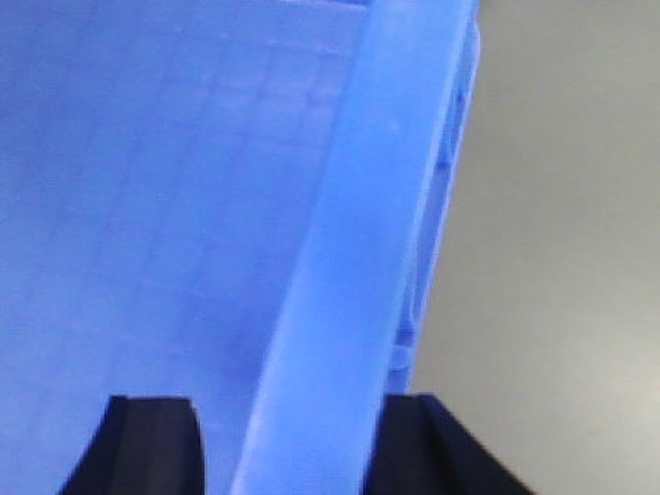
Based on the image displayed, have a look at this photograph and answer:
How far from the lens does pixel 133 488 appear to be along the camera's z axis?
0.292 feet

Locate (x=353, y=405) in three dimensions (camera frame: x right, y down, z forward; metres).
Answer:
(0.003, 0.023, 0.114)

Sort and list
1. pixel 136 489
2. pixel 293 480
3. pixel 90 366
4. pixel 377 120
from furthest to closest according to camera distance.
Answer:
pixel 90 366, pixel 377 120, pixel 293 480, pixel 136 489

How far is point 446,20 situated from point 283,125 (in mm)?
140

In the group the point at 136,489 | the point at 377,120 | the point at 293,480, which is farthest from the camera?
the point at 377,120

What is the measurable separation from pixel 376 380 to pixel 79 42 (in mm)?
249

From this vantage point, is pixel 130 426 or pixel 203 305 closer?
pixel 130 426

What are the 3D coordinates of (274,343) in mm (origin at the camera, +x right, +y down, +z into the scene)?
(-10, 17, 135)

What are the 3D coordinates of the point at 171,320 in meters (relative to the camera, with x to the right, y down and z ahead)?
(-0.057, 0.026, 0.272)

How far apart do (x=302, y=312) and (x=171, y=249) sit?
0.161 metres

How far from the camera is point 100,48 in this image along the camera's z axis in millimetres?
311

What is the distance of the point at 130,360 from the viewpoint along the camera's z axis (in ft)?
0.865

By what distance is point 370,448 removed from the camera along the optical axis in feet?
0.355

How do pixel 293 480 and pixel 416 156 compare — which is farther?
pixel 416 156

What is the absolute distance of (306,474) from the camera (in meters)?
0.111

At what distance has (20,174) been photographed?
0.943 ft

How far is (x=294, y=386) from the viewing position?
0.112 m

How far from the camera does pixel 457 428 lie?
0.345 feet

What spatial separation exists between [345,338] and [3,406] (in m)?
0.185

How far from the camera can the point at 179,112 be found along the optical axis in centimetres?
29.5

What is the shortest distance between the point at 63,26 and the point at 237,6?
0.247 ft

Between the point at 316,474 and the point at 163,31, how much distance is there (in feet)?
0.801

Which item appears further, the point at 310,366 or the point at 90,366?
the point at 90,366
